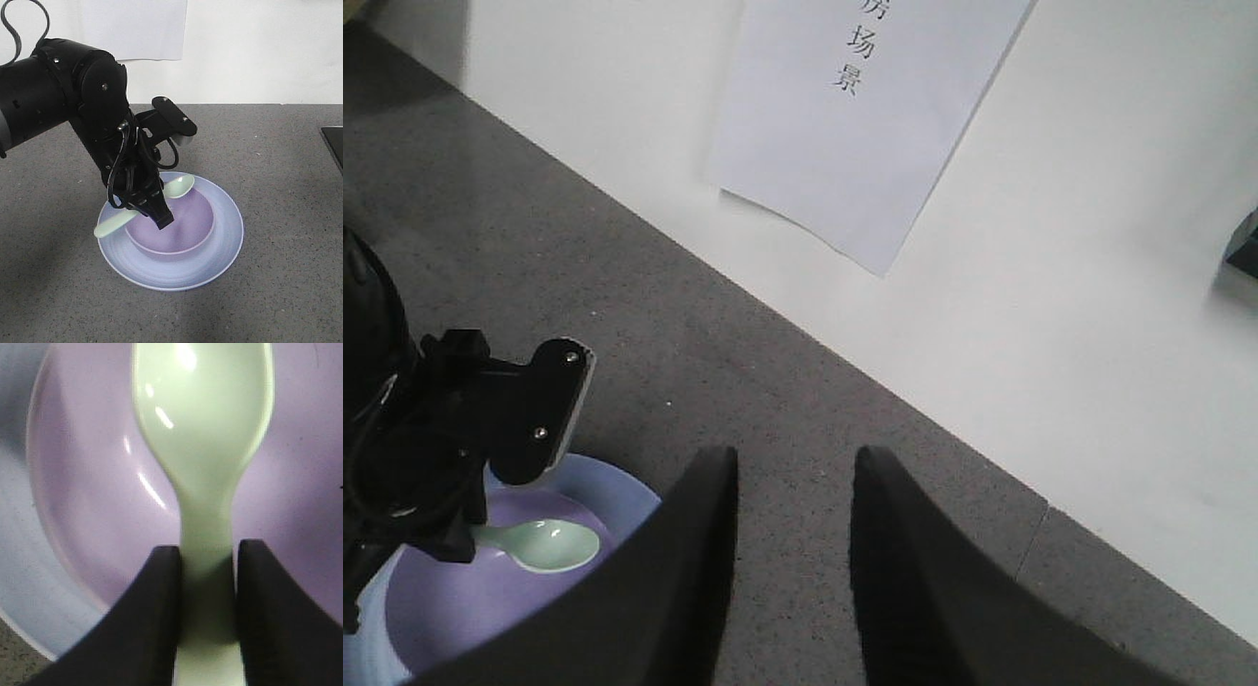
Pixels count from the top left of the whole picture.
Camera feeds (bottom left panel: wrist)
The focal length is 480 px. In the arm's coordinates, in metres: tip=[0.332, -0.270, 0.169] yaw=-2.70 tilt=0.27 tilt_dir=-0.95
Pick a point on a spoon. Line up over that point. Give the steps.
Spoon: pixel (202, 415)
Going straight down, the gripper lands at: (207, 574)
Offset right in the picture ≈ -0.003 m
Offset up in the picture ≈ 0.039 m
Picture right, in the arm's axes = (cos(yaw), sin(yaw)) = (cos(-2.70), sin(-2.70)) = (-0.904, -0.427)
Picture up, in the arm's axes = (-sin(yaw), cos(yaw)) = (0.427, -0.904)
Move = offset right × picture right + offset up × picture up = -0.003 × (-0.904, -0.427) + 0.039 × (0.427, -0.904) = (0.019, -0.034) m
New position = tip + move = (0.332, -0.270) + (0.019, -0.034) = (0.351, -0.304) m
Length of the move = √(0.019² + (-0.034)²) = 0.039 m
Lined up before moving (within 0.02 m)? 0.039 ≥ 0.02, so no
